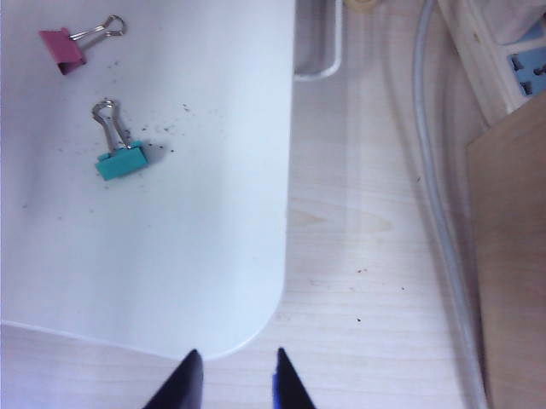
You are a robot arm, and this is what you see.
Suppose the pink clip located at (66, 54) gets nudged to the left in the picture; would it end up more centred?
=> no
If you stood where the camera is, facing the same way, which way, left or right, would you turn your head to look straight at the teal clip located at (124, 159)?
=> left
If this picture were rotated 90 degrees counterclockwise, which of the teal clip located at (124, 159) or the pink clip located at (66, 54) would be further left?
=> the pink clip
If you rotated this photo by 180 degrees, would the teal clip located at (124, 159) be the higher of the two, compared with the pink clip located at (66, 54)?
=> yes
